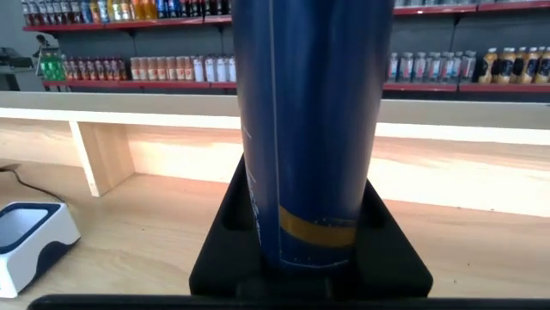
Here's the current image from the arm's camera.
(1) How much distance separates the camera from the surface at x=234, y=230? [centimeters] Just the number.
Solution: 8
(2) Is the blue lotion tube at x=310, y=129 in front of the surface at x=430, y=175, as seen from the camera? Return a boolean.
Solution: true
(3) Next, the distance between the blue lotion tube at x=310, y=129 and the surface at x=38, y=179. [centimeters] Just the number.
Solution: 77
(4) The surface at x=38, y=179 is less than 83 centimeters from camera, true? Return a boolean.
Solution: true
